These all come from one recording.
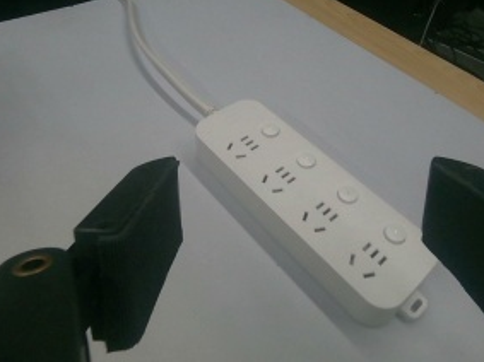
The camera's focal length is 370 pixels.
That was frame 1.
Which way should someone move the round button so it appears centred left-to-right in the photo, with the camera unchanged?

left

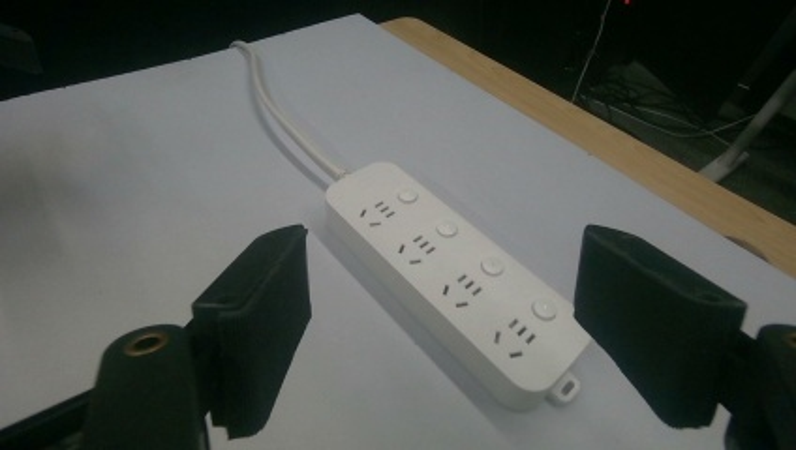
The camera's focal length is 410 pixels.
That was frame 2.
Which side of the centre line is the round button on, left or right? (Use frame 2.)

right

